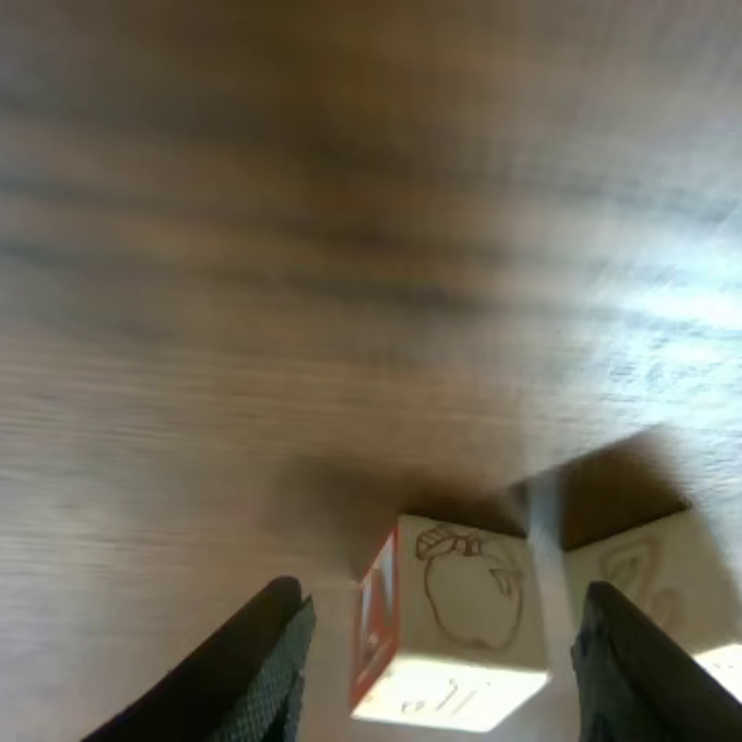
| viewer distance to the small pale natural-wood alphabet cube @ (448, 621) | 12 centimetres |
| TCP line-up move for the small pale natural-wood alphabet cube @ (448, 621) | 0 centimetres to the right and 2 centimetres down |
